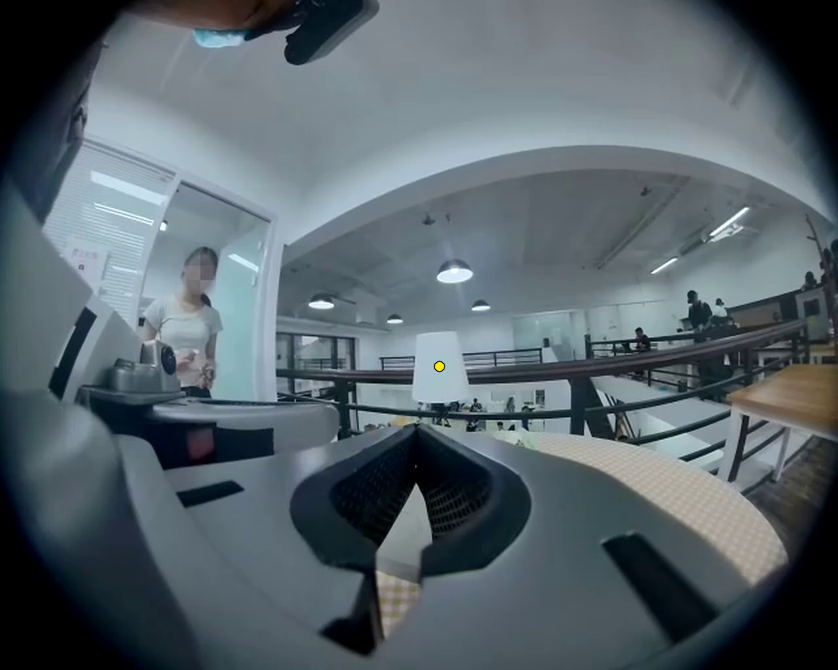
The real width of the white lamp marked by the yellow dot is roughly 0.128 metres.
